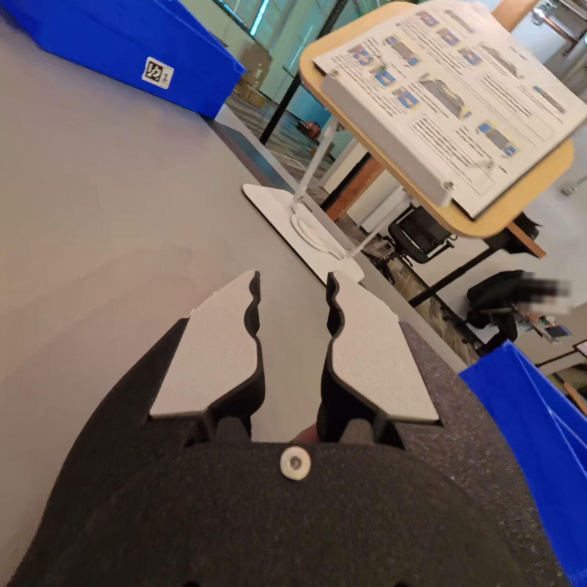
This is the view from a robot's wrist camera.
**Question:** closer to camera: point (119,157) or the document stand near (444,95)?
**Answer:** Point (119,157)

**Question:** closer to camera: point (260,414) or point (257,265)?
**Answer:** Point (260,414)

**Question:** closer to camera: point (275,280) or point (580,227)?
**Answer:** Point (275,280)

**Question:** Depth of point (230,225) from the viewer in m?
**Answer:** 0.289 meters

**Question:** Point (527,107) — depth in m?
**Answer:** 0.332 meters

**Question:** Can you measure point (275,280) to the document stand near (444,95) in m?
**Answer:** 0.333 meters

